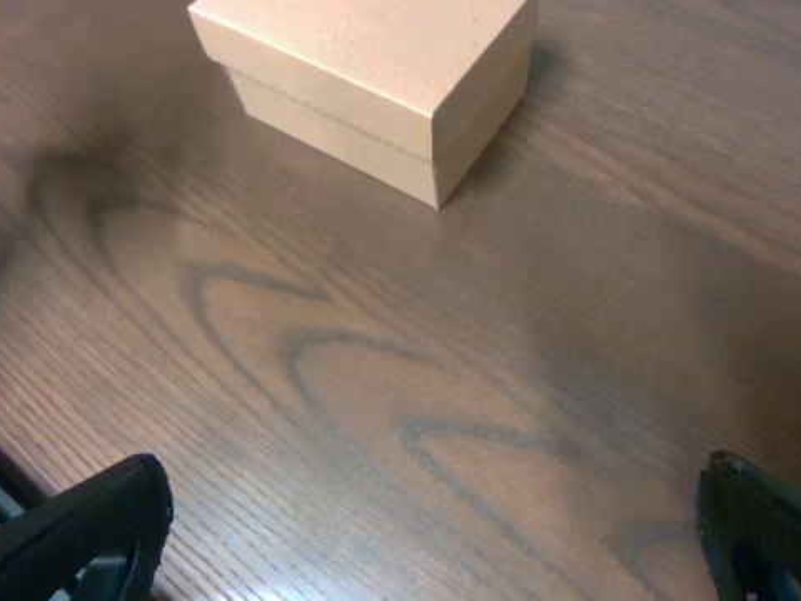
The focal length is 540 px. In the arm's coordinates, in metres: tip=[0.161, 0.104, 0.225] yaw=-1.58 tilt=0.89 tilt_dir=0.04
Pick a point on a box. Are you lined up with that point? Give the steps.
Box: pixel (384, 77)
Going straight down, the gripper lands at: (458, 543)
Gap right in the picture ≈ -0.036 m
Gap up in the picture ≈ 0.250 m
Picture right, in the arm's axes = (cos(yaw), sin(yaw)) = (cos(-1.58), sin(-1.58)) = (-0.009, -1.000)
Picture up, in the arm's axes = (-sin(yaw), cos(yaw)) = (1.000, -0.009)
Move = gap right × picture right + gap up × picture up = -0.036 × (-0.009, -1.000) + 0.250 × (1.000, -0.009) = (0.250, 0.034) m
New position = tip + move = (0.161, 0.104) + (0.250, 0.034) = (0.411, 0.138) m
Length of the move = √(0.250² + 0.034²) = 0.252 m
Lined up (within 0.02 m)? 0.252 ≥ 0.02, so no
